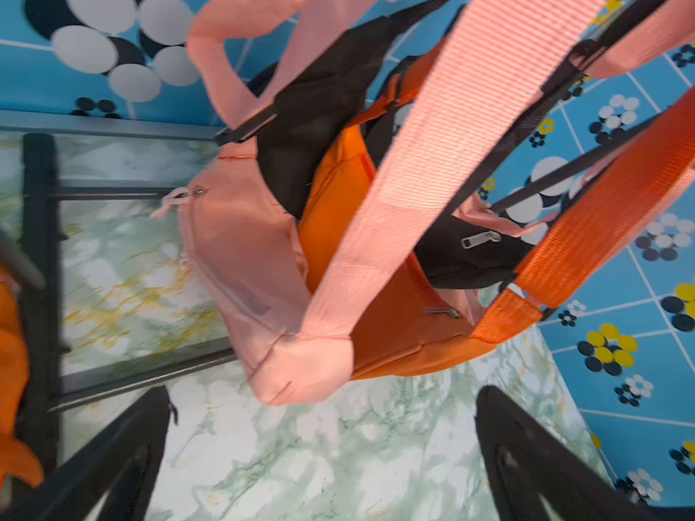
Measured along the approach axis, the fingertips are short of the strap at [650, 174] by 8 cm.
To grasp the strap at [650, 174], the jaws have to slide right.
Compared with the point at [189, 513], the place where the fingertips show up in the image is higher.
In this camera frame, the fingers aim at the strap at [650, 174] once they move up.
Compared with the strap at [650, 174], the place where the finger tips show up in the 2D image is lower.
